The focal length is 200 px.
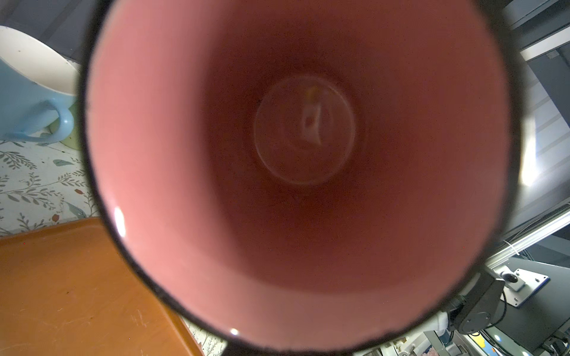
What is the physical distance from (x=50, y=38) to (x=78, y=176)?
327 millimetres

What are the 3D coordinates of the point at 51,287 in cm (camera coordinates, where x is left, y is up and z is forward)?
(24.7, -10.7, 21.0)

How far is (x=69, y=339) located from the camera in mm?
201

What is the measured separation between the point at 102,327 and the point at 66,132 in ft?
0.708

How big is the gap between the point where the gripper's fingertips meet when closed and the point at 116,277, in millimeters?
290

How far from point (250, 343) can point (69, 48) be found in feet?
2.238

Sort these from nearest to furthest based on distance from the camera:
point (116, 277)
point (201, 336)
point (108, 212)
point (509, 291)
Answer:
point (108, 212)
point (116, 277)
point (201, 336)
point (509, 291)

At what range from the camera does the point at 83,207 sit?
28.3cm

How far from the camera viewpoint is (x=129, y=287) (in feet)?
0.890

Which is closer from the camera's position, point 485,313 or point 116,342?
point 116,342

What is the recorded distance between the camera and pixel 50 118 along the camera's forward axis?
251 mm

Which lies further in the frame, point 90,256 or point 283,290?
point 90,256

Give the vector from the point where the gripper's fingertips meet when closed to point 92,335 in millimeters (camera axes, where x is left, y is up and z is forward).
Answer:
(207, -108, 121)

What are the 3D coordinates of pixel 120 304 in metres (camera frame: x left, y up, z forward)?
(0.208, -0.149, 0.252)

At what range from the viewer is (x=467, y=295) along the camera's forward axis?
0.315 metres

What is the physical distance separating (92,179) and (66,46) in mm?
642

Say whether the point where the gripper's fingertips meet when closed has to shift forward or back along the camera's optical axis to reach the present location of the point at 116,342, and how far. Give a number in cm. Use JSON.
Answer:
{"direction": "forward", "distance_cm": 13.4}

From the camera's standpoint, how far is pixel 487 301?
0.315 metres

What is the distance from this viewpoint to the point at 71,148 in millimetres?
315

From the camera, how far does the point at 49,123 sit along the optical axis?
0.845 feet

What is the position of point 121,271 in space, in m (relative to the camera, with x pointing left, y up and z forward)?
(0.225, -0.120, 0.274)

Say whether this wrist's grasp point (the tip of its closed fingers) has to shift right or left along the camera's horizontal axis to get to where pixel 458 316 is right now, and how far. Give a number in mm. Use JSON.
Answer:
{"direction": "right", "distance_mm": 283}

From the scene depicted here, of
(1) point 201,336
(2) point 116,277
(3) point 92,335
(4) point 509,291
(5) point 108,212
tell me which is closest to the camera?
(5) point 108,212

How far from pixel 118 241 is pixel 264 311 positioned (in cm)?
3.3

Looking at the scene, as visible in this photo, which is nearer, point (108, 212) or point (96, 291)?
point (108, 212)

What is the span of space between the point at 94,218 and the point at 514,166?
1.281ft

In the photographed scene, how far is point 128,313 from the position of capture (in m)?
0.253
